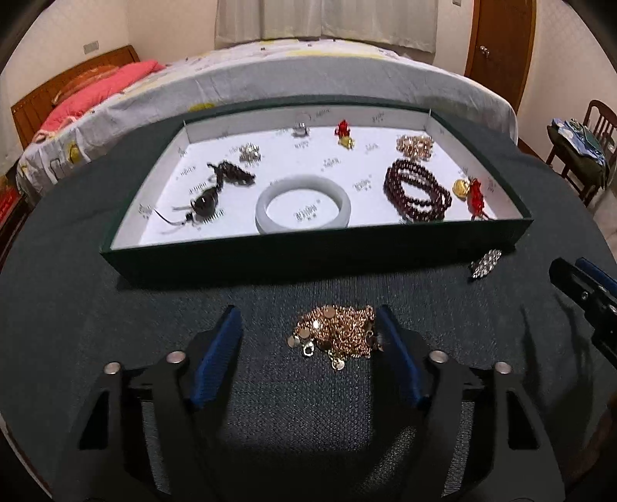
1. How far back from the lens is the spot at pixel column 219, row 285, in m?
It's about 0.140 m away.
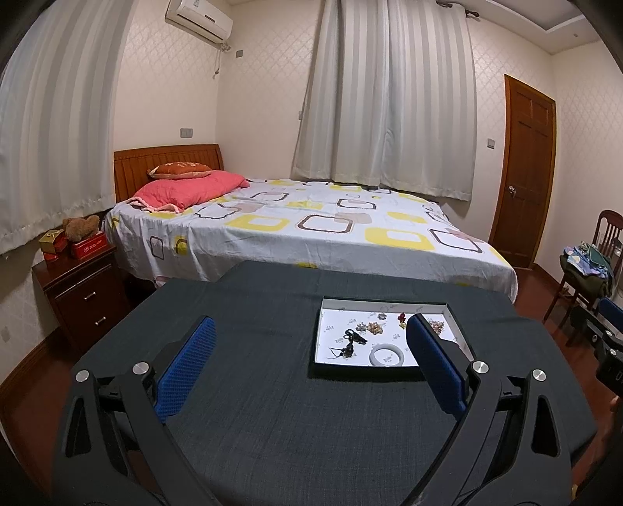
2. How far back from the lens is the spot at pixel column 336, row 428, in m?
It's about 0.290 m away.
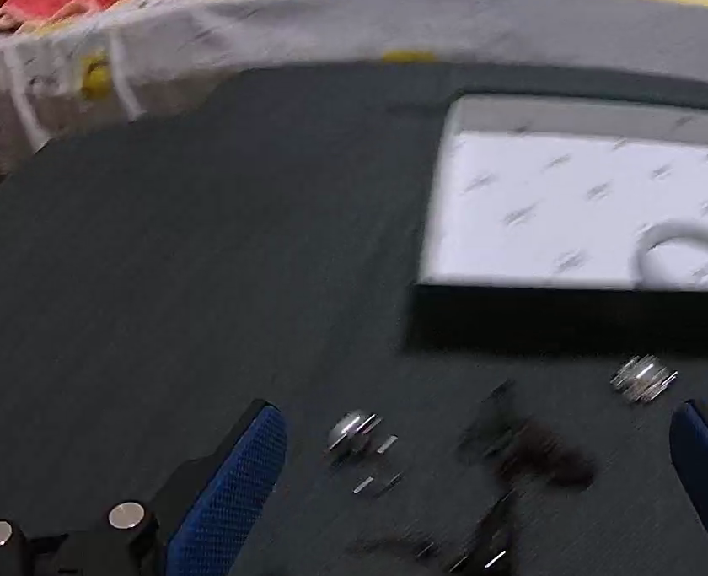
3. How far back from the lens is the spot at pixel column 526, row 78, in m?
It's about 0.495 m away.
